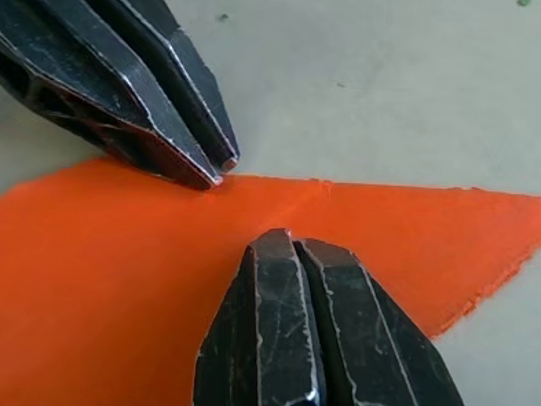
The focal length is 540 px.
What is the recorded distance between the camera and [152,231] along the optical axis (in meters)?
0.113

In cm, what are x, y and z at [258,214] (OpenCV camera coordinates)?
(-0.3, 0.2, 11.3)

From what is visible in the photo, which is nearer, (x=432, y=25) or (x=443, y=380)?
(x=443, y=380)

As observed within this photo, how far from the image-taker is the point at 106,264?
0.359ft

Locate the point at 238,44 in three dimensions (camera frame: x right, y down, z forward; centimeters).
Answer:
(-0.9, -4.3, 14.4)

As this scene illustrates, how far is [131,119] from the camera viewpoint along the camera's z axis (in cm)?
10.4

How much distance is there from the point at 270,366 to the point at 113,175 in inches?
2.95

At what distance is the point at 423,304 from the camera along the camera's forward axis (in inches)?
3.89

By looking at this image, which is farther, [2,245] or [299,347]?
[2,245]

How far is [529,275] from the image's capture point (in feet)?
0.339

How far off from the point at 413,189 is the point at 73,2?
80 millimetres

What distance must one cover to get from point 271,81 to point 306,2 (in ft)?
0.105

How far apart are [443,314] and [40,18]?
9.5cm

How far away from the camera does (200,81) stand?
112 mm

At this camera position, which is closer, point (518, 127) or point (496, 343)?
point (496, 343)

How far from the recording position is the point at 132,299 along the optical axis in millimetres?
105

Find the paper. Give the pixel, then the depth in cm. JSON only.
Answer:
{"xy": [25, 326], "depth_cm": 10.2}

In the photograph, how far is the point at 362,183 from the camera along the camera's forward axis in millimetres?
118
